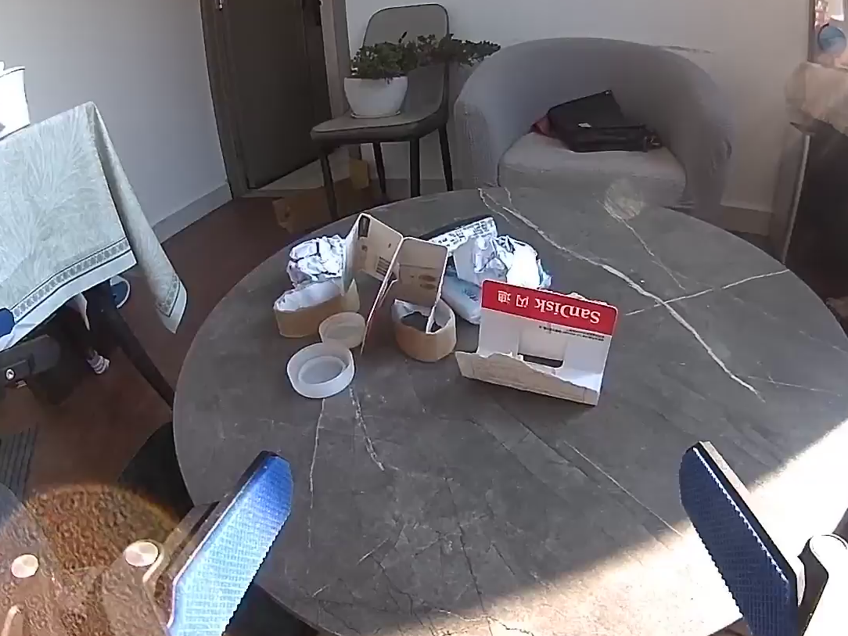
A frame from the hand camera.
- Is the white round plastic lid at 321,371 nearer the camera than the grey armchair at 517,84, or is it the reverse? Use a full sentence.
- Of the white round plastic lid at 321,371 and the grey armchair at 517,84, the one in front from the camera's view is the white round plastic lid.
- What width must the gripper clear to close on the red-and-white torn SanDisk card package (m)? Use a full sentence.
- A gripper closing on the red-and-white torn SanDisk card package needs an opening of about 0.07m.
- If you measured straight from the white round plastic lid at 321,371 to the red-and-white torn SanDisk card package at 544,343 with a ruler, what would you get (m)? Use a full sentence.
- In the real scene, the white round plastic lid at 321,371 and the red-and-white torn SanDisk card package at 544,343 are separated by 0.13m, point to point.
